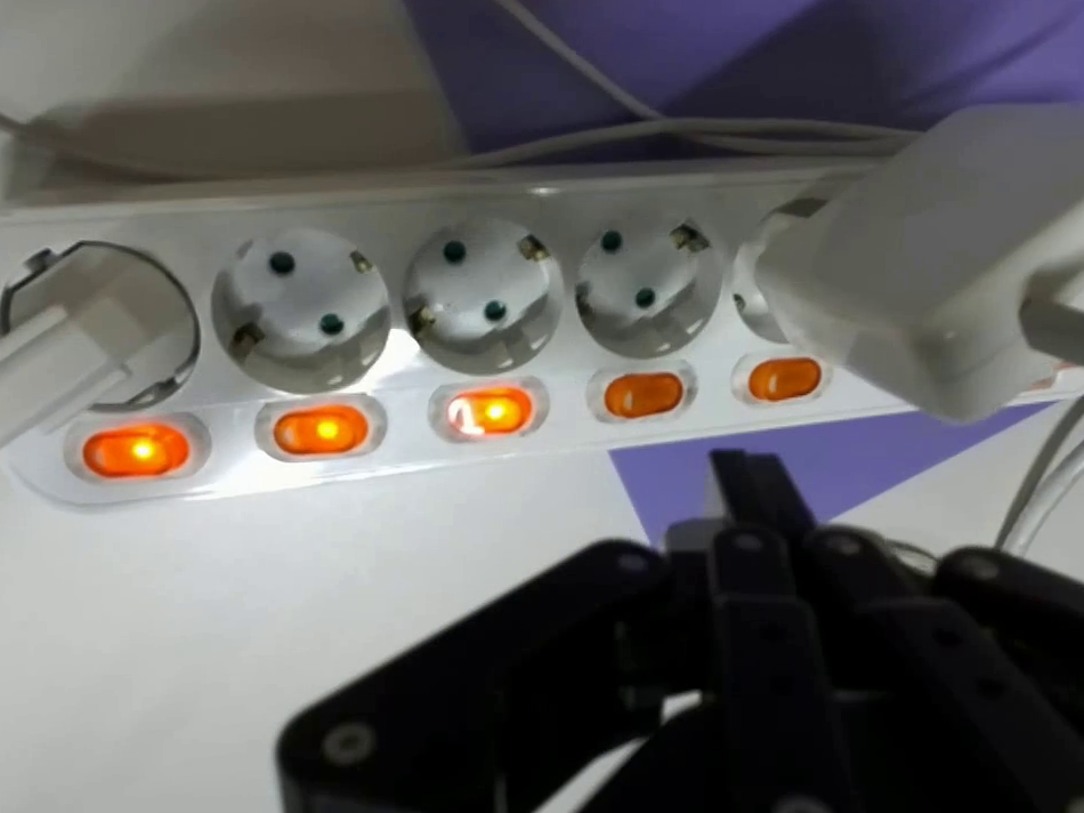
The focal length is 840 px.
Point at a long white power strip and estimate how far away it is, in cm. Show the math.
Position in the image: (516, 310)
Edges: (410, 175), (434, 466)
Apparent size = √((434 − 410)² + (466 − 175)²) = 292 px
Physical size ≈ 7.4 cm
Distance = focal length × physical size / apparent size = 840 × 7.4 / 292 = 21.3 cm
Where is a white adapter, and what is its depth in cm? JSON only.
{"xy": [1058, 203], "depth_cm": 15.6}
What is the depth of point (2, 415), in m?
0.166
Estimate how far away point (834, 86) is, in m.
0.247
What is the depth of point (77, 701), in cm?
25.8
